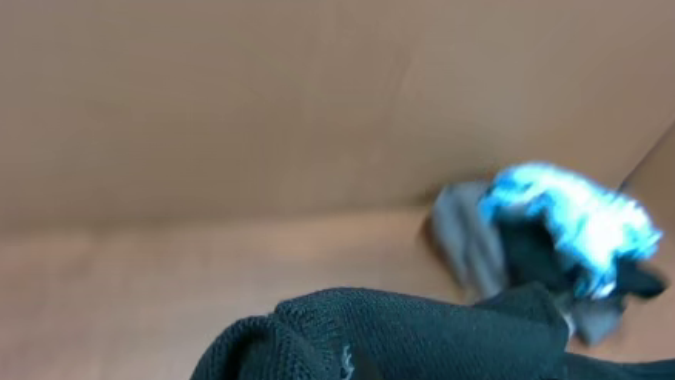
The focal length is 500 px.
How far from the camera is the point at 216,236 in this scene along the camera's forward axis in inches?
31.03

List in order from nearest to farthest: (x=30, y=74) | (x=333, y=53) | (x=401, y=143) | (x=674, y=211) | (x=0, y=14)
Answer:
1. (x=0, y=14)
2. (x=30, y=74)
3. (x=333, y=53)
4. (x=401, y=143)
5. (x=674, y=211)

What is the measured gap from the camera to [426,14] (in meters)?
0.629

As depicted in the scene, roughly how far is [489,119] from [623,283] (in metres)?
0.318

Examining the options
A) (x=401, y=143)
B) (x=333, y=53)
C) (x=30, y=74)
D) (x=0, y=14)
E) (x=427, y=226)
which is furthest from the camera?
(x=427, y=226)

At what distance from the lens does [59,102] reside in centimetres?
56.9

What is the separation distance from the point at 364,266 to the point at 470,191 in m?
0.220

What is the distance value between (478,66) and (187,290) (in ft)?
1.731

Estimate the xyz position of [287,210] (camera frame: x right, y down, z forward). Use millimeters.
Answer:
(-85, 34, 847)

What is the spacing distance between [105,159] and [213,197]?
172mm

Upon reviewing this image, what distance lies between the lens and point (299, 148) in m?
0.744

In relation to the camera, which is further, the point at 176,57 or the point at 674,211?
the point at 674,211

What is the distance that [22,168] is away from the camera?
626 millimetres

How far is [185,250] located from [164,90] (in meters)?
0.266

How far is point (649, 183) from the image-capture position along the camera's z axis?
1.094 metres

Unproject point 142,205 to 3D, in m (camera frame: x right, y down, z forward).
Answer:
(-0.290, 0.023, 0.741)

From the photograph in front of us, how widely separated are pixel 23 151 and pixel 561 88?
31.18 inches

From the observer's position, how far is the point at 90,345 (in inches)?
24.60

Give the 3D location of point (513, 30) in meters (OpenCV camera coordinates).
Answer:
(0.244, -0.221, 0.693)

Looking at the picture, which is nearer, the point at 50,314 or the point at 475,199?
the point at 50,314

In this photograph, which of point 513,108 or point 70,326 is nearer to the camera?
point 70,326

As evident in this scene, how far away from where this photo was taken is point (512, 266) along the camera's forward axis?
0.736 m

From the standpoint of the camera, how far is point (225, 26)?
55.8 centimetres
